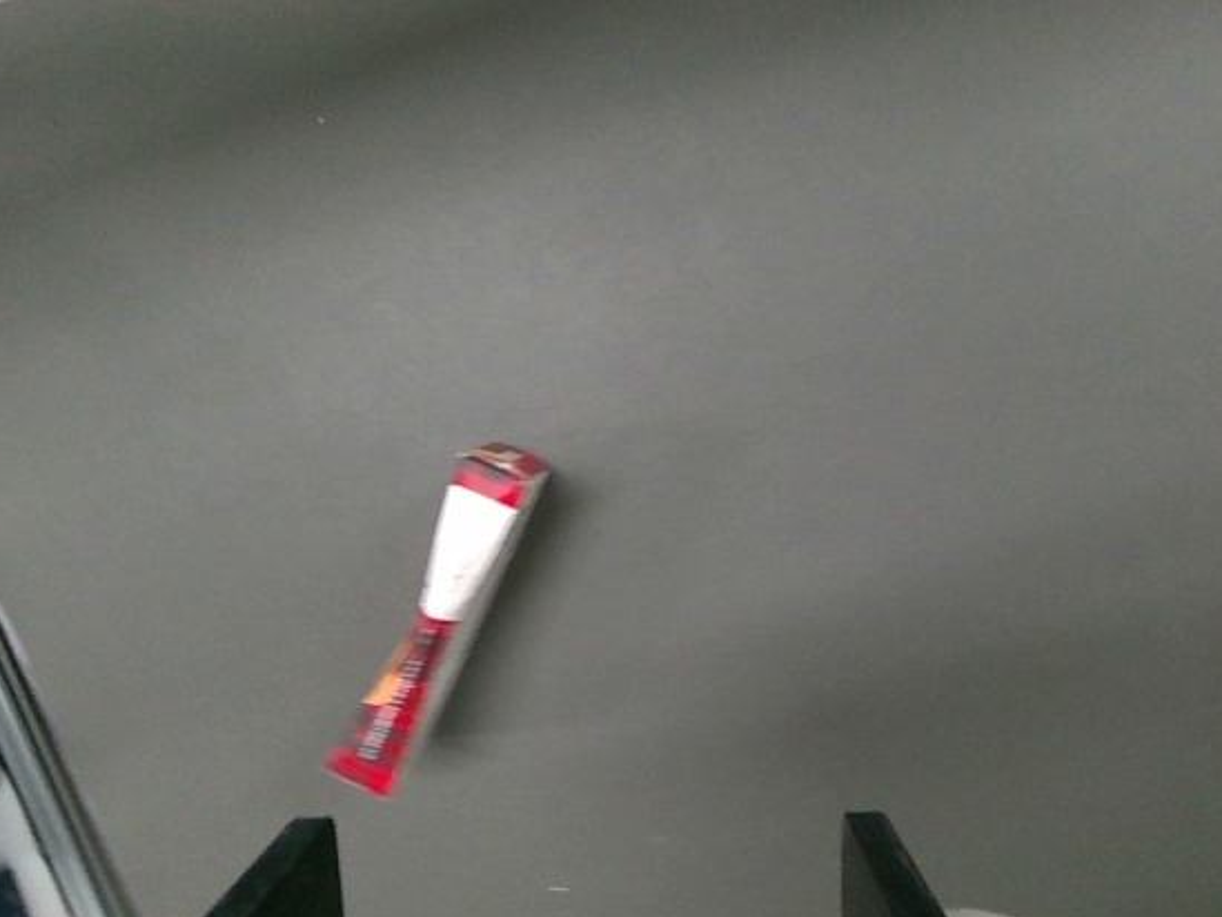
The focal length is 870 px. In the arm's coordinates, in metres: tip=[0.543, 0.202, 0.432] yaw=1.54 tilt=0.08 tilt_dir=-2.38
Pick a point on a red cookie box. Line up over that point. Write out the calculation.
Red cookie box: pixel (437, 622)
Spot straight below the gripper: (660, 552)
Offset right in the image ≈ -0.123 m
Offset up in the image ≈ -0.027 m
Image right, in the arm's axes = (cos(yaw), sin(yaw)) = (cos(1.54), sin(1.54)) = (0.031, 1.000)
Image up, in the arm's axes = (-sin(yaw), cos(yaw)) = (-1.000, 0.031)
Move = offset right × image right + offset up × image up = -0.123 × (0.031, 1.000) + (-0.027) × (-1.000, 0.031) = (0.023, -0.124) m
Goal = tip + move = (0.543, 0.202) + (0.023, -0.124) = (0.566, 0.078) m
Length of the move = √(0.023² + (-0.124)²) = 0.126 m
Lined up already (within 0.02 m)? 0.126 ≥ 0.02, so no
